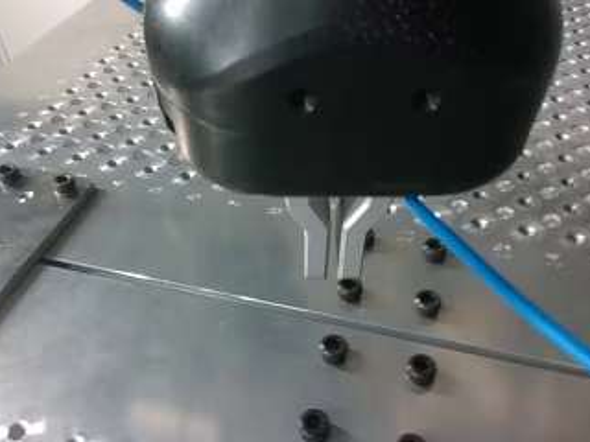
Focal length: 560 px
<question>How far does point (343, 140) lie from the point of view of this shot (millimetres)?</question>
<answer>90</answer>
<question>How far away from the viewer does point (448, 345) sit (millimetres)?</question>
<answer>203</answer>
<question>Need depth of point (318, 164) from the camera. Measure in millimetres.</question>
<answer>94</answer>
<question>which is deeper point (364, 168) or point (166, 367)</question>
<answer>point (166, 367)</answer>
